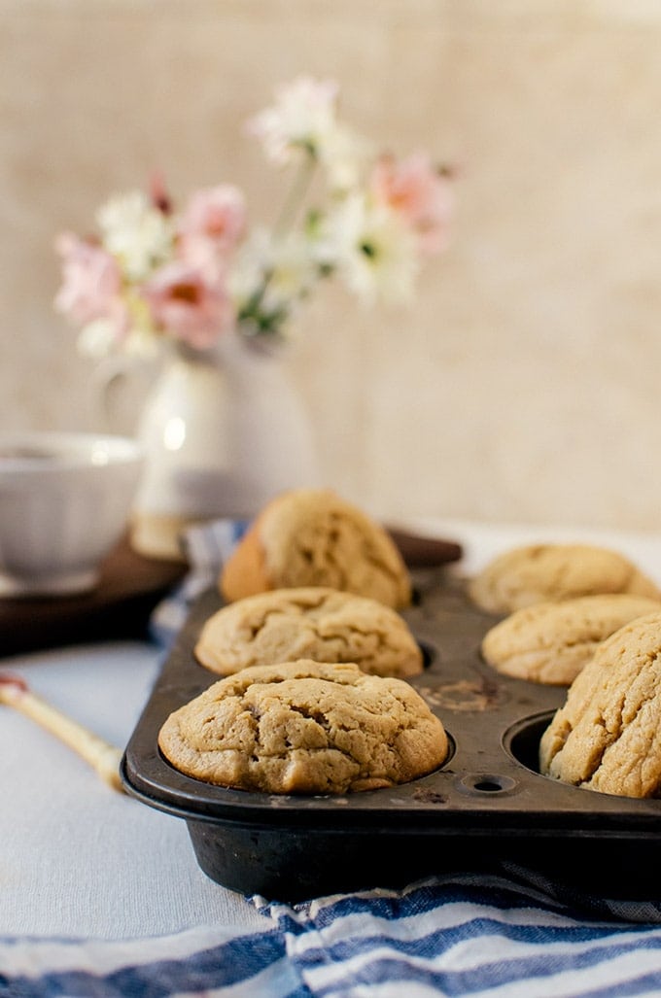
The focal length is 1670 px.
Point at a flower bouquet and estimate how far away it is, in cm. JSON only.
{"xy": [256, 259], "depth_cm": 106.0}
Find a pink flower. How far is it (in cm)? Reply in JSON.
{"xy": [415, 196], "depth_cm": 102.9}
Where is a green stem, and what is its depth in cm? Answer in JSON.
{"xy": [279, 233], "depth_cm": 111.1}
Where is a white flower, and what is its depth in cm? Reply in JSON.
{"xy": [370, 251], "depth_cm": 102.4}
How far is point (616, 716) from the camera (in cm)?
67.1
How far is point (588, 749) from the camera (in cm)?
67.0
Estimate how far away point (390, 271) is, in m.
1.03
